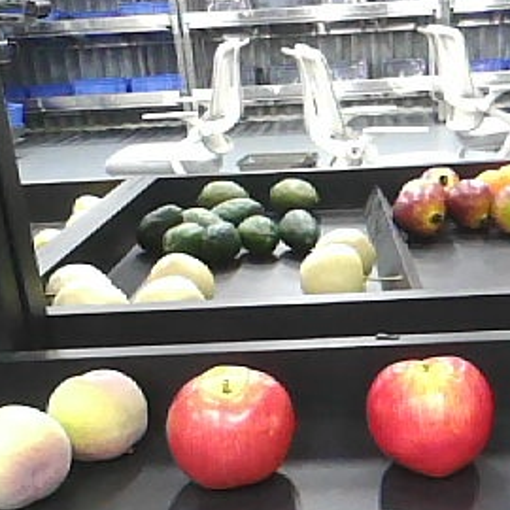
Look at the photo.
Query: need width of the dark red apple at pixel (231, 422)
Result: 0.097 m
